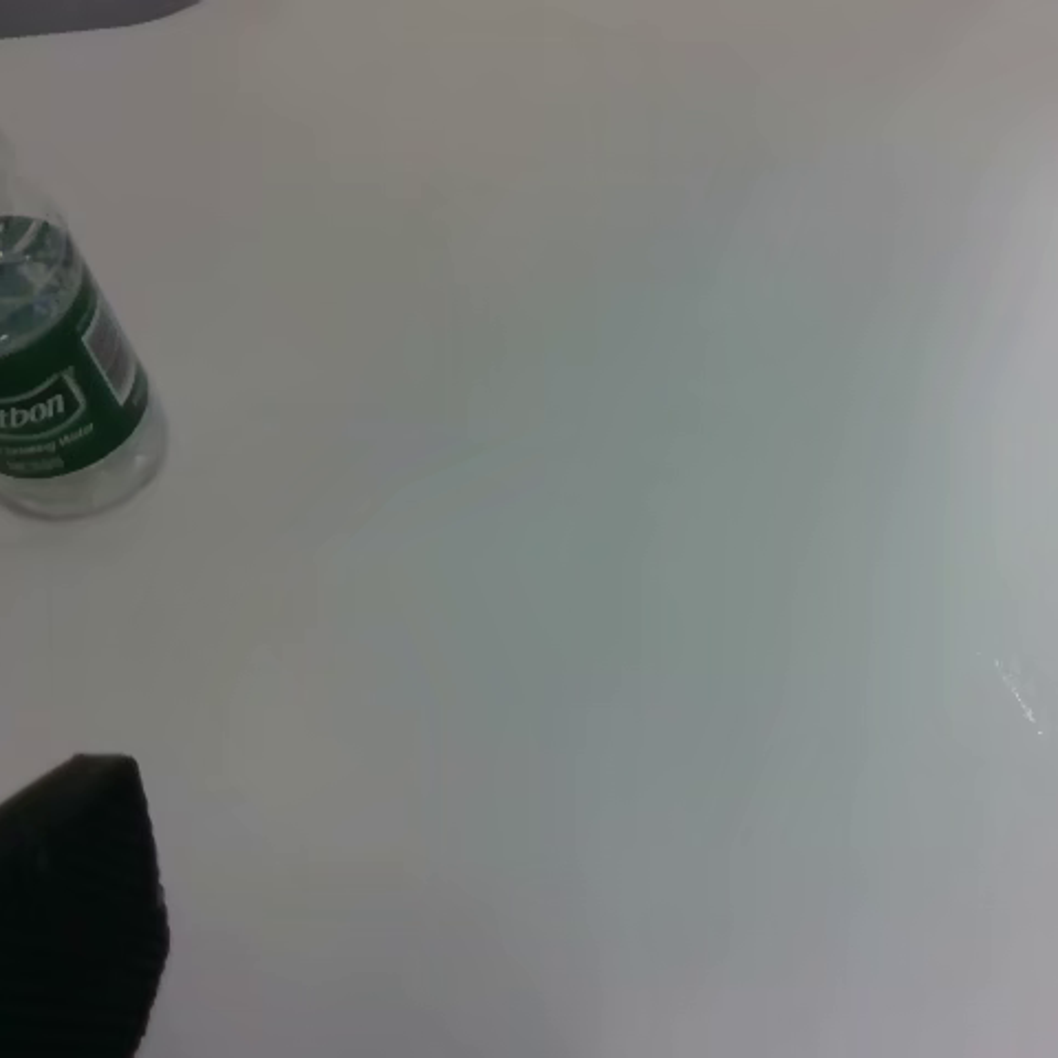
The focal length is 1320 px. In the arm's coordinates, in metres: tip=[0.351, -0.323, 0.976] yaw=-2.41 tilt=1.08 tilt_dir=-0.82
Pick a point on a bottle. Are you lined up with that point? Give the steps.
Bottle: pixel (51, 375)
Going straight down, the gripper lands: below the image
Gap right in the image ≈ -0.172 m
Gap up in the image ≈ 0.204 m
Image right, in the arm's axes = (cos(yaw), sin(yaw)) = (cos(-2.41), sin(-2.41)) = (-0.744, -0.668)
Image up, in the arm's axes = (-sin(yaw), cos(yaw)) = (0.668, -0.744)
Move = gap right × image right + gap up × image up = -0.172 × (-0.744, -0.668) + 0.204 × (0.668, -0.744) = (0.264, -0.037) m
Goal = tip + move = (0.351, -0.323) + (0.264, -0.037) = (0.615, -0.360) m
Distance to move = √(0.264² + (-0.037)²) = 0.267 m
Lined up (within 0.02 m)? 0.267 ≥ 0.02, so no
